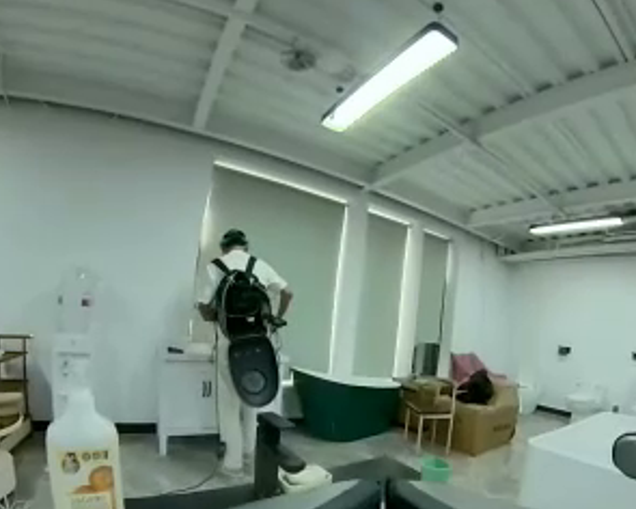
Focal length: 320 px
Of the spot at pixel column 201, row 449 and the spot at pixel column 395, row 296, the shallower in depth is the spot at pixel column 201, row 449.
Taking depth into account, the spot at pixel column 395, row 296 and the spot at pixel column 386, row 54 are 3.18 m apart.
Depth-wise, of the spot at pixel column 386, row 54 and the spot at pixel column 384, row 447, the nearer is the spot at pixel column 386, row 54.
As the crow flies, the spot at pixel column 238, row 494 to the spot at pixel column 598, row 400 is 5.31 m.
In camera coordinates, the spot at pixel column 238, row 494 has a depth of 0.65 m.
